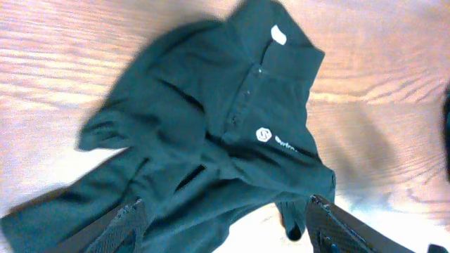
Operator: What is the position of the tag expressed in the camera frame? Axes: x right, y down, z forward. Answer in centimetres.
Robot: (8.7, -15.1, 38.0)
